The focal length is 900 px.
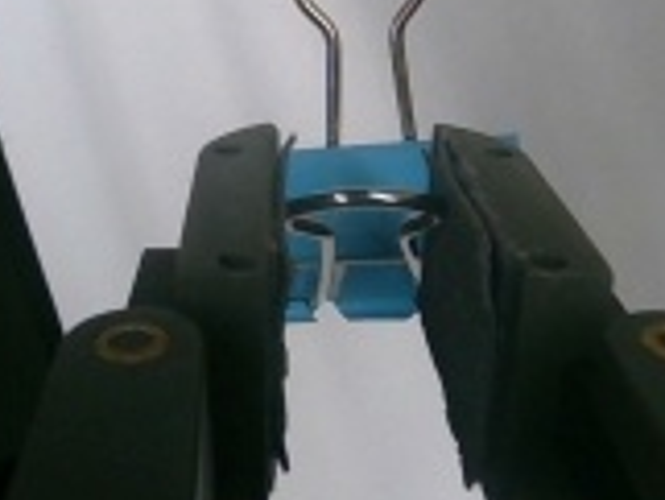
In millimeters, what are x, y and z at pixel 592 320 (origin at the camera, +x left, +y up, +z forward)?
(-23, -6, 82)

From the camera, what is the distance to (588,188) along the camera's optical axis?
0.299 meters

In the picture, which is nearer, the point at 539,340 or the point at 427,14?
the point at 539,340

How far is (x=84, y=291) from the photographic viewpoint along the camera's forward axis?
30.6 centimetres

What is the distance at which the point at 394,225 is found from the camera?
0.381 feet

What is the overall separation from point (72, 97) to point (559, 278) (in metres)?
0.255

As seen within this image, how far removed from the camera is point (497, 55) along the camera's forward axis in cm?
29.8

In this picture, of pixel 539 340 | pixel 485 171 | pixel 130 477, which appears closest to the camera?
pixel 130 477

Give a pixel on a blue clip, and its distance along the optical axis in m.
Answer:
(353, 229), 0.117 m

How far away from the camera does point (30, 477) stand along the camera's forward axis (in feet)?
0.198

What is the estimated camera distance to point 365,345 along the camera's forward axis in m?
0.304

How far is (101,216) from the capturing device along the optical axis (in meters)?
0.305

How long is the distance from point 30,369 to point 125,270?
10.4cm

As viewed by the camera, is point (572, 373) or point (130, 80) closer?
point (572, 373)

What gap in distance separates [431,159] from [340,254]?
0.017 m

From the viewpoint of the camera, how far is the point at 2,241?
38.4cm

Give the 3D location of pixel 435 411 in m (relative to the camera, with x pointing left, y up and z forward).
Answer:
(-0.034, -0.053, 0.304)
